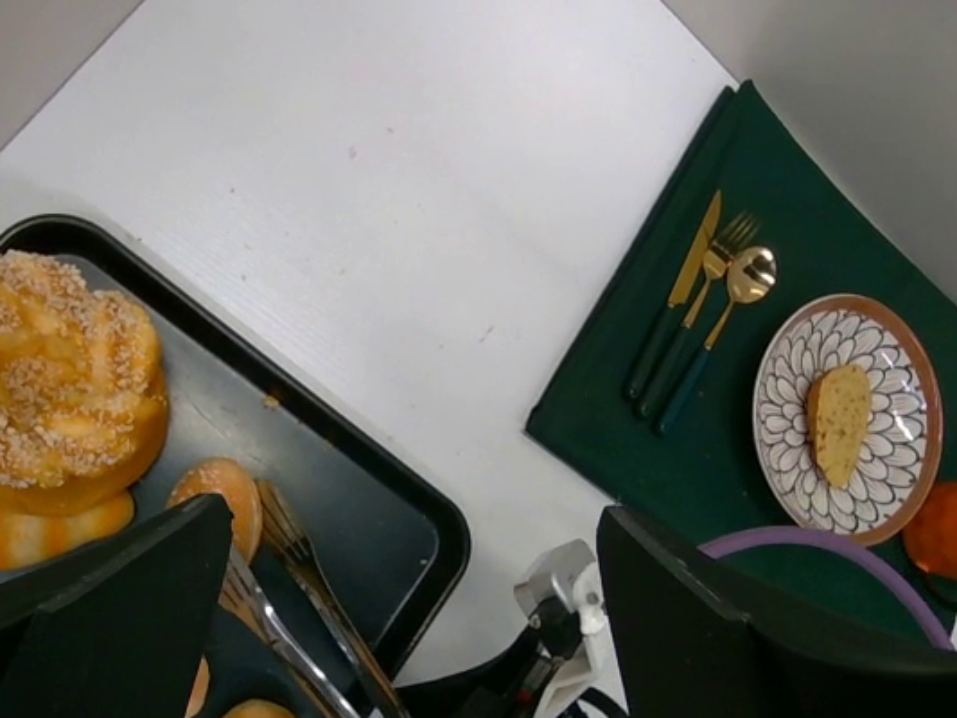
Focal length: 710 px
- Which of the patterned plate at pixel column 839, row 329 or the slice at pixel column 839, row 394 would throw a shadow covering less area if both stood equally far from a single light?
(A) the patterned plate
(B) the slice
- B
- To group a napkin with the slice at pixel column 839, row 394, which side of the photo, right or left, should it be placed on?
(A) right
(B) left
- A
